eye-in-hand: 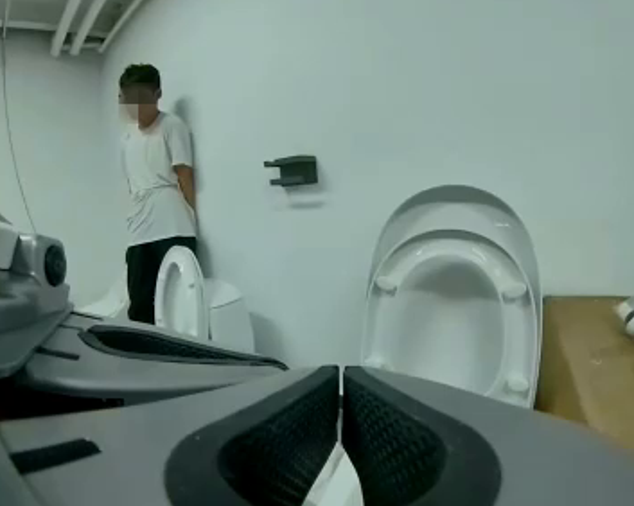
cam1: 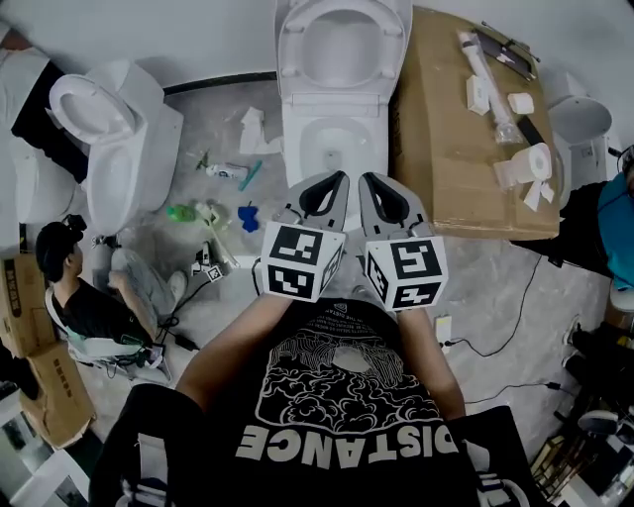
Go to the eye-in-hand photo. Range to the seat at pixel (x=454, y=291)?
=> 20.9 in
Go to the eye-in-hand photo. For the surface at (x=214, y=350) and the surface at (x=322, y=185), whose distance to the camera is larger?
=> the surface at (x=322, y=185)
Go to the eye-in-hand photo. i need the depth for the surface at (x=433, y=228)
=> 20.1 in
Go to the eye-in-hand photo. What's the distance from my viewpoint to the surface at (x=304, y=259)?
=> 42.5 in
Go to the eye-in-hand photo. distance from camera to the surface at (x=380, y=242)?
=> 23.1 in
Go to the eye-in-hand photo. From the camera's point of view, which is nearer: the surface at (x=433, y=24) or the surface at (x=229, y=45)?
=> the surface at (x=433, y=24)
